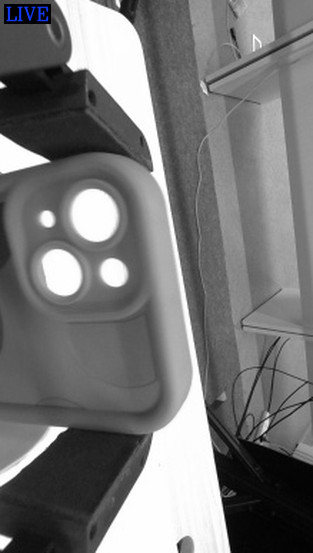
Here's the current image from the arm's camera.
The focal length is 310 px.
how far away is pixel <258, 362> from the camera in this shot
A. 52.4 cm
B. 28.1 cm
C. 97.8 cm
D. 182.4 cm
D.
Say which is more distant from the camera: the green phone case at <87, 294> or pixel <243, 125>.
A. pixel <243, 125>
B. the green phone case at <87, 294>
A.
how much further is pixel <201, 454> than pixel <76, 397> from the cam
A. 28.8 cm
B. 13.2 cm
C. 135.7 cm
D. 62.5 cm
A.
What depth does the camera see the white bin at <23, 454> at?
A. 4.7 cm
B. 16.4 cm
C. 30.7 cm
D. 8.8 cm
D.
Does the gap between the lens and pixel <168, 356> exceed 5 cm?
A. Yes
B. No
A.
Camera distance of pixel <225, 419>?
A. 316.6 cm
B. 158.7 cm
B.
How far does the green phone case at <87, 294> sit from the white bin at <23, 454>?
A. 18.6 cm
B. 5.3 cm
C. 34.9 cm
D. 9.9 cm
B.
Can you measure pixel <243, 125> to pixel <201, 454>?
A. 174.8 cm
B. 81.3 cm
A.
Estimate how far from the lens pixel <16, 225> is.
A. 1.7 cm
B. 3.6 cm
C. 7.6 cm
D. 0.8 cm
C.
